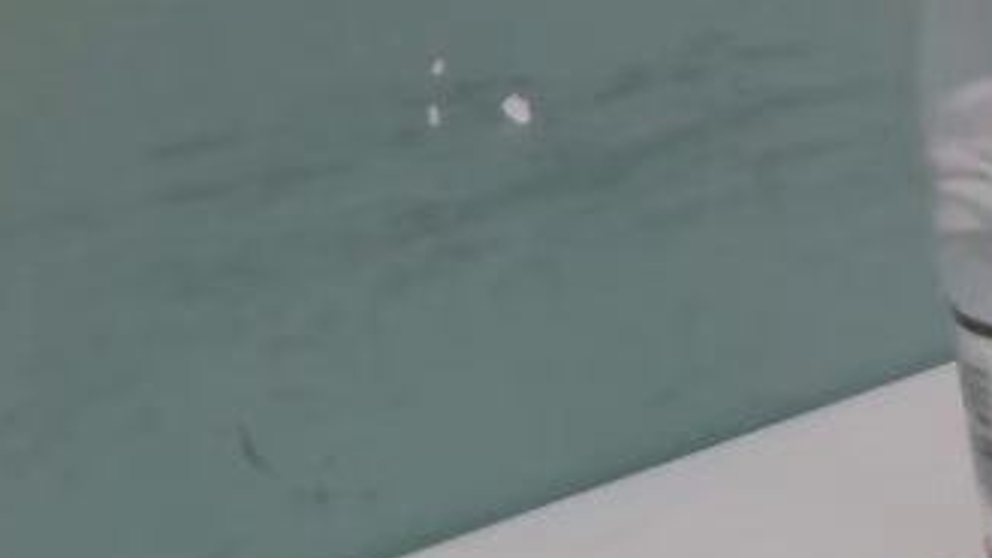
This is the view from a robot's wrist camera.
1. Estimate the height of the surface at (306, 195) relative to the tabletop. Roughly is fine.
12 centimetres
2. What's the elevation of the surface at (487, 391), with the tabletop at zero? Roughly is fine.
4 centimetres
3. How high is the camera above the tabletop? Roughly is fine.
21 centimetres
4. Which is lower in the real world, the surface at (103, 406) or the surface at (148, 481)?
the surface at (148, 481)
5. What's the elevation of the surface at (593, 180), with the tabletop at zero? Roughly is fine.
10 centimetres
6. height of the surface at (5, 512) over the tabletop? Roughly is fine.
5 centimetres
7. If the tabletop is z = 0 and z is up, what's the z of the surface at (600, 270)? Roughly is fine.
7 centimetres
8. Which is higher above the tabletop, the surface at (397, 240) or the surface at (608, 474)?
the surface at (397, 240)
